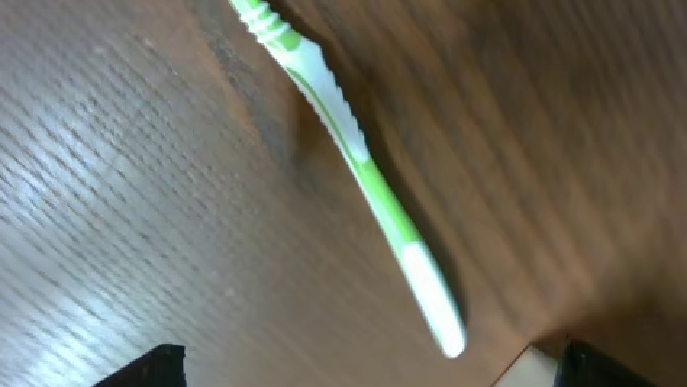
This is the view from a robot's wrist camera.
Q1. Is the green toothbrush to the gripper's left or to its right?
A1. Left, that's it.

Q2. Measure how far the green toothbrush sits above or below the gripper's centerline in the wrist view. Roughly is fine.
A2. Approximately 52 millimetres up.

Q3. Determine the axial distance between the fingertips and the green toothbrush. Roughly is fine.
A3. Looks like 70 millimetres.

